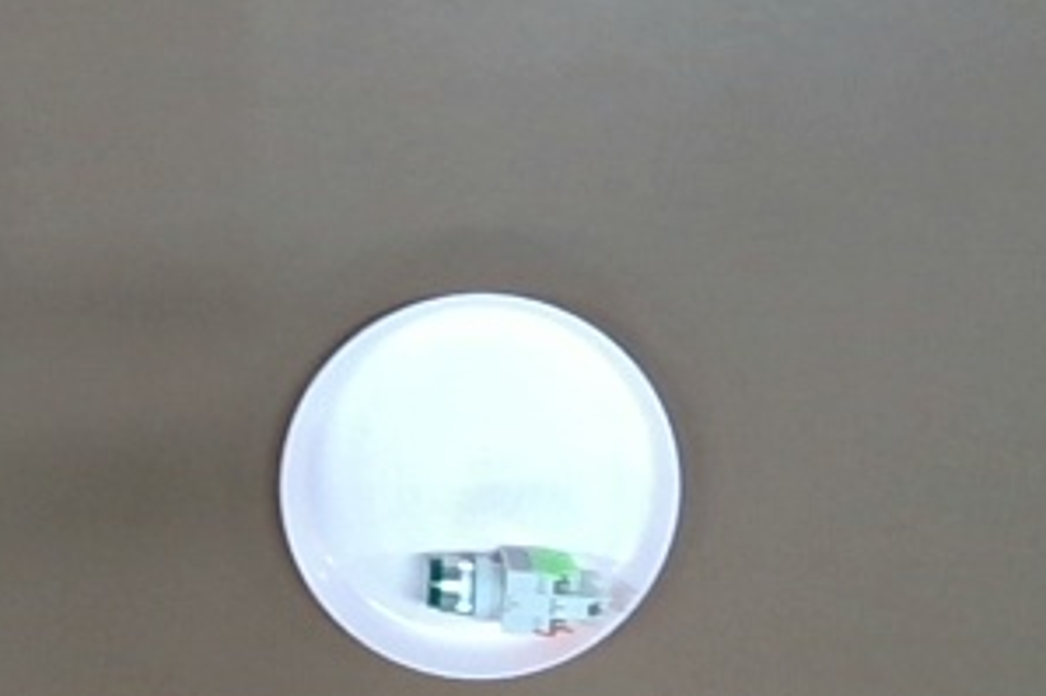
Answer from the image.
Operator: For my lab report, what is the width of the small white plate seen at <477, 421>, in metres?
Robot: 0.18
